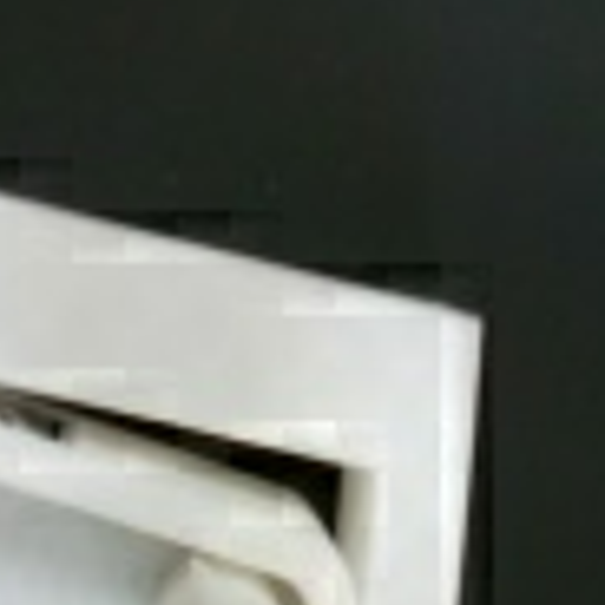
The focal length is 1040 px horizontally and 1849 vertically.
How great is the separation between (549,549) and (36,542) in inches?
4.73

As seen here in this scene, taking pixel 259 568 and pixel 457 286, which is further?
pixel 457 286

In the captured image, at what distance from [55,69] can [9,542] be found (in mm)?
59

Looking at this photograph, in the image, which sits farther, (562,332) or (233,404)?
(562,332)

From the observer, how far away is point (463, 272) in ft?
0.80

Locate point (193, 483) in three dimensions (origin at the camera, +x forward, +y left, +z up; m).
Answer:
(0.209, 0.022, -0.021)

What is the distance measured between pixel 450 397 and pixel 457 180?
0.122 ft

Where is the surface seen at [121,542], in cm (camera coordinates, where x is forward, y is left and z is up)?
(23.0, 4.1, -3.0)

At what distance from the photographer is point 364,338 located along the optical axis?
0.701 feet

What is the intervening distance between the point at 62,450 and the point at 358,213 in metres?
0.07

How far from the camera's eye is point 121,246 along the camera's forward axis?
204 millimetres

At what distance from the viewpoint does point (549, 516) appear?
249 mm

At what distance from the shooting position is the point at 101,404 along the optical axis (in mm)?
205

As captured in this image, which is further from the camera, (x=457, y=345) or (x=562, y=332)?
(x=562, y=332)

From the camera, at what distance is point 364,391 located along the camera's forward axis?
214 millimetres

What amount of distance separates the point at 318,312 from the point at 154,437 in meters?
0.04

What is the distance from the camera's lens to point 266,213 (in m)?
0.23

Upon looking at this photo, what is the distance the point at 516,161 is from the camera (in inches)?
9.65

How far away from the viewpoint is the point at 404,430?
216 millimetres

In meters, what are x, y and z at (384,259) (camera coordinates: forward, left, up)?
(0.240, -0.019, 0.005)

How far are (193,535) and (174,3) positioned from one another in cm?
6.8
